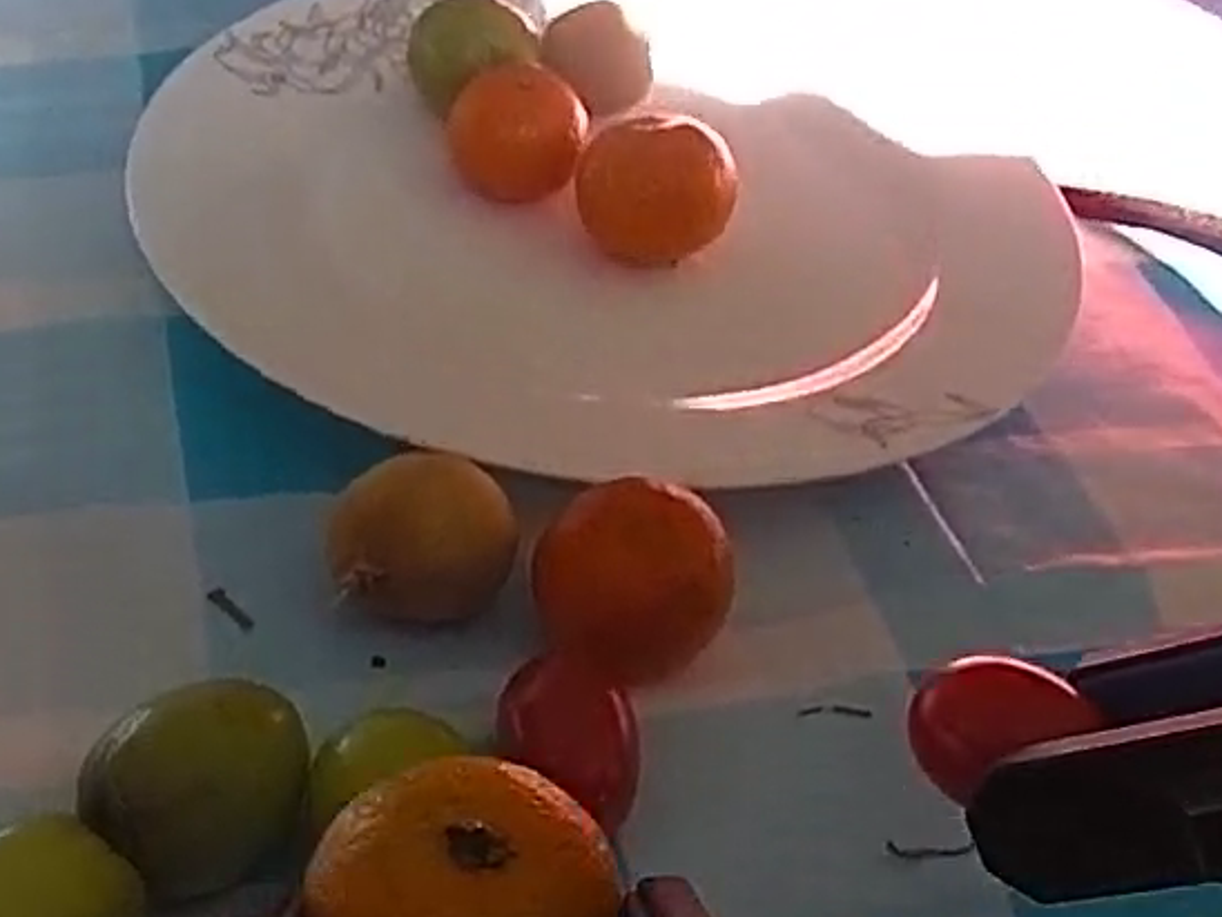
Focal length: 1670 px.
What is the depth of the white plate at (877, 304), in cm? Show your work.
Actual size ≈ 20.0 cm
Edge pixels: (132, 149), (1072, 315)
Size in the image = sqrt((1072 - 132)^2 + (315 - 149)^2) = 955 px
Depth = focal length * actual size / size in the image = 1670 * 20.0 / 955 = 35.0 cm
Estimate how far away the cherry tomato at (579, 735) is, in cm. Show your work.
Actual size ≈ 2.4 cm
Edge pixels: (507, 682), (638, 779)
Size in the image = sqrt((638 - 507)^2 + (779 - 682)^2) = 163 px
Depth = focal length * actual size / size in the image = 1670 * 2.4 / 163 = 24.6 cm
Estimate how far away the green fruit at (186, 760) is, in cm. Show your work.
Actual size ≈ 2.7 cm
Edge pixels: (138, 709), (271, 850)
Size in the image = sqrt((271 - 138)^2 + (850 - 709)^2) = 194 px
Depth = focal length * actual size / size in the image = 1670 * 2.7 / 194 = 23.2 cm
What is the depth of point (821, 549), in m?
0.29
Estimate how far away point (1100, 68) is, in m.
0.39
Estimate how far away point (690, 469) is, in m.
0.28
